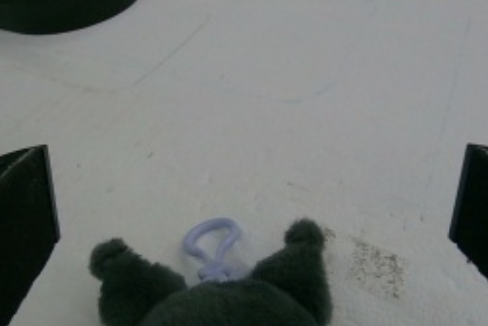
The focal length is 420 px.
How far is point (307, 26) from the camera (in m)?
0.345
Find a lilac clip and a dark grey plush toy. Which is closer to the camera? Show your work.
Lilac clip: pixel (213, 245), depth ≈ 20.1 cm
Dark grey plush toy: pixel (228, 323), depth ≈ 12.3 cm
Compare the depths: 12.3 < 20.1
Closer to the camera: dark grey plush toy
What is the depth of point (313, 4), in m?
0.373
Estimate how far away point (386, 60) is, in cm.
29.6
